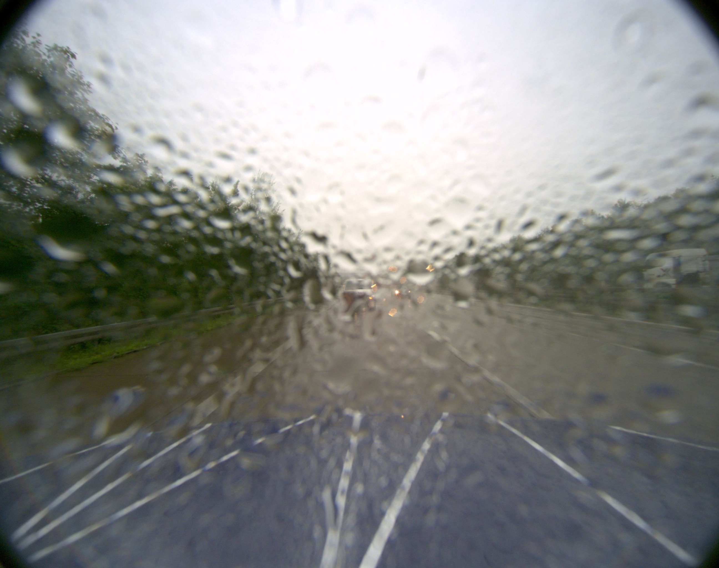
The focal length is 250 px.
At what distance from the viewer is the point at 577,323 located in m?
8.59

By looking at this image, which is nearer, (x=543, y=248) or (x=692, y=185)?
(x=692, y=185)

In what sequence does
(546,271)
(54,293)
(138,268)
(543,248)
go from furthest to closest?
(543,248) > (546,271) > (138,268) > (54,293)

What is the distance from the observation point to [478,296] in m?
23.5

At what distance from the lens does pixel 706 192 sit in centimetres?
2848

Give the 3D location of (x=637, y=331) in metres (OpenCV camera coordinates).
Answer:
(7.87, 1.28, 7.19)

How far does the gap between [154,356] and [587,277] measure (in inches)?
2090

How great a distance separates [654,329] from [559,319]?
7.99 feet

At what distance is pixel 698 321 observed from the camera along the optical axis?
7890 mm

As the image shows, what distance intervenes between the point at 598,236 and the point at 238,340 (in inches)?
2229

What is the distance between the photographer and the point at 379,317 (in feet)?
38.9

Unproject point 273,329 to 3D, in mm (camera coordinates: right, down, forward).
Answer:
(-3435, 1660, 9940)

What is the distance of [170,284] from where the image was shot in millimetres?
12760

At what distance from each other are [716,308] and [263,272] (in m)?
31.0

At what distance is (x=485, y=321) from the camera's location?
31.7 ft

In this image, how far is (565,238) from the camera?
48642 millimetres

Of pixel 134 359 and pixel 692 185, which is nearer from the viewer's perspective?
pixel 134 359

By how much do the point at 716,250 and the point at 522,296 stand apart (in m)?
12.6

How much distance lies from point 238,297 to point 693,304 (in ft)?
75.8

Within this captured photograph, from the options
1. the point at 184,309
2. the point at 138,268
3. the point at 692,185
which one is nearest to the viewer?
the point at 138,268

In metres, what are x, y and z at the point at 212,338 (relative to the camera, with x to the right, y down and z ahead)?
(-5.05, 1.76, 8.57)

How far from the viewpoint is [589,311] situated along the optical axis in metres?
11.5

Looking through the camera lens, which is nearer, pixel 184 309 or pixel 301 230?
pixel 184 309
